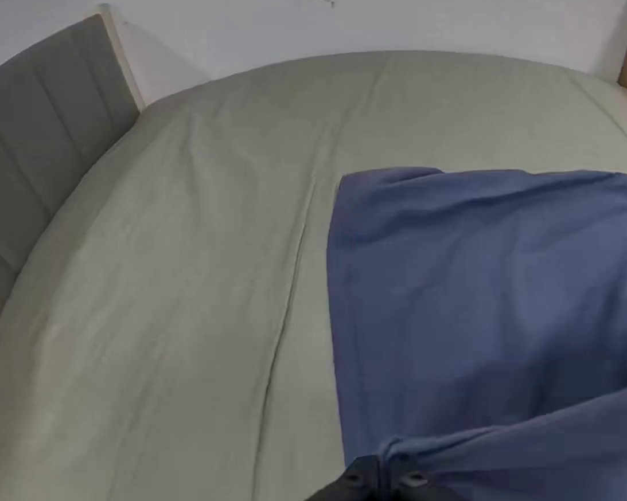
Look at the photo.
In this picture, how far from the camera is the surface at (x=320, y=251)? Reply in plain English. Seen from the camera, the surface at (x=320, y=251) lies at a depth of 0.294 meters.
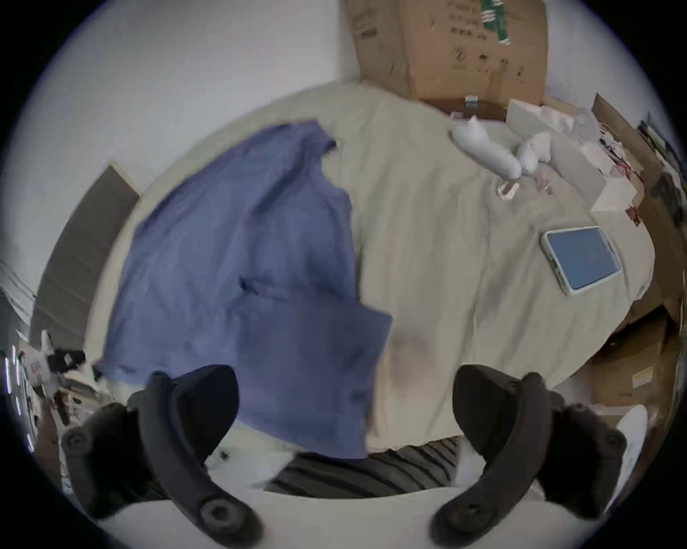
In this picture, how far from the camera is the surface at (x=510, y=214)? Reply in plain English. Seen from the camera, the surface at (x=510, y=214) lies at a depth of 0.169 meters.
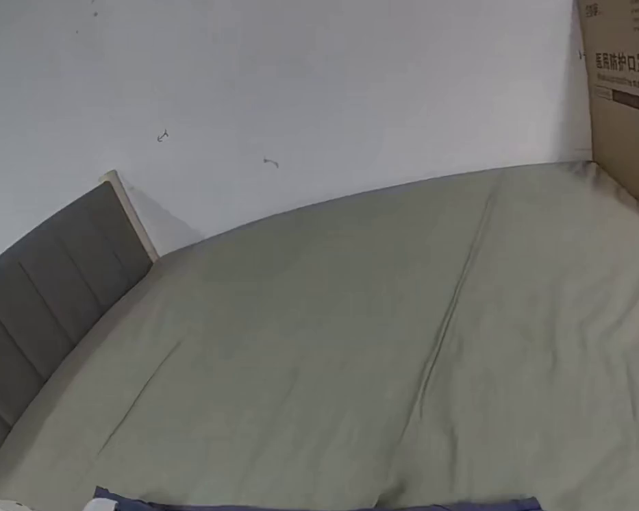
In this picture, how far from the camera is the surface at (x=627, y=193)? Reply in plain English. Seen from the camera, the surface at (x=627, y=193) lies at a depth of 0.664 meters.
